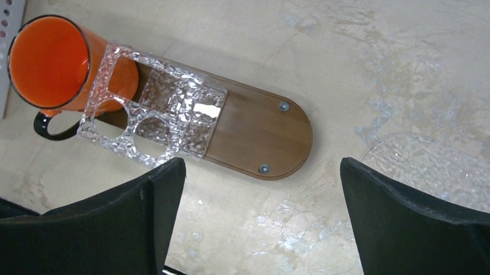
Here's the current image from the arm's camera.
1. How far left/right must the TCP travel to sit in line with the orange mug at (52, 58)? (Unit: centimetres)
left 23.1 cm
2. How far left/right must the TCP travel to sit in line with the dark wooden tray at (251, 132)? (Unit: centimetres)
left 1.4 cm
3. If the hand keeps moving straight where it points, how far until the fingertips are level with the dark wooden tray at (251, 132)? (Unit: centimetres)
11.7 cm
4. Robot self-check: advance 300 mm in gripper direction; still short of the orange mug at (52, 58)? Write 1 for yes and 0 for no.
0
